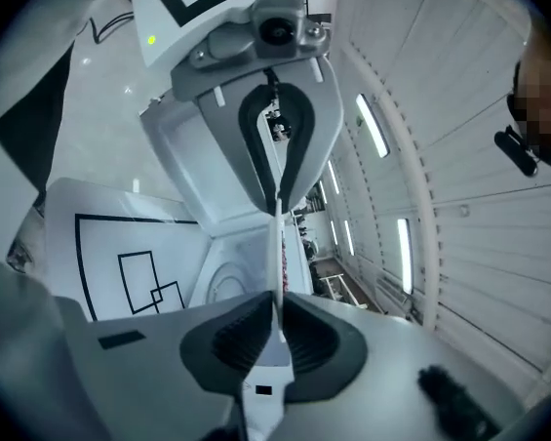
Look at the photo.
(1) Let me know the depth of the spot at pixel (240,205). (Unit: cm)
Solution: 35.4 cm.
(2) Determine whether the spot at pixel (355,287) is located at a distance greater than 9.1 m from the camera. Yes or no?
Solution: No.
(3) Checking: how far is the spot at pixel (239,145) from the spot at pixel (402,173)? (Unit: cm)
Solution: 286.5 cm.
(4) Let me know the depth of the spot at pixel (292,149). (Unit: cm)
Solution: 10.2 cm.
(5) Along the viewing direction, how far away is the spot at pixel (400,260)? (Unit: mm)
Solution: 2352 mm.
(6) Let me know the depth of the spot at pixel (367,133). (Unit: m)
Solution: 2.510 m.
